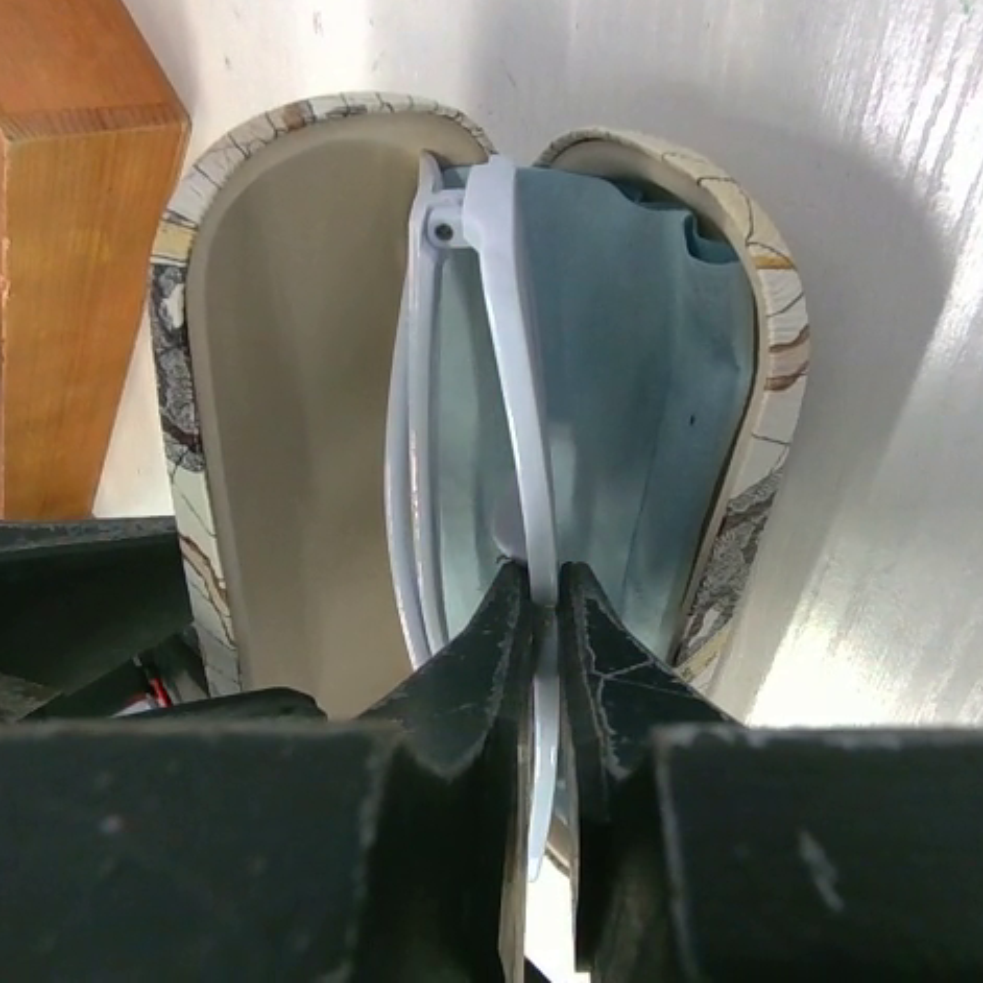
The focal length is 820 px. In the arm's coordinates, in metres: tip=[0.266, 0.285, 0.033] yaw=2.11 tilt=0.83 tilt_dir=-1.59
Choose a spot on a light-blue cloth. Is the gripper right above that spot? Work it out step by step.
Light-blue cloth: at (645, 299)
Going straight down, the gripper lands at: (629, 528)
Gap right in the image ~ 0.013 m
Gap up in the image ~ 0.053 m
Image right, in the arm's axes = (cos(yaw), sin(yaw)) = (cos(2.11), sin(2.11)) = (-0.513, 0.858)
Image up, in the arm's axes = (-sin(yaw), cos(yaw)) = (-0.858, -0.513)
Move = gap right * image right + gap up * image up = 0.013 * (-0.513, 0.858) + 0.053 * (-0.858, -0.513) = (-0.052, -0.016) m
Goal = tip + move = (0.266, 0.285) + (-0.052, -0.016) = (0.214, 0.269) m
Distance to move = sqrt((-0.052)**2 + (-0.016)**2) = 0.054 m
Lined up (within 0.02 m)? 0.054 >= 0.02, so no
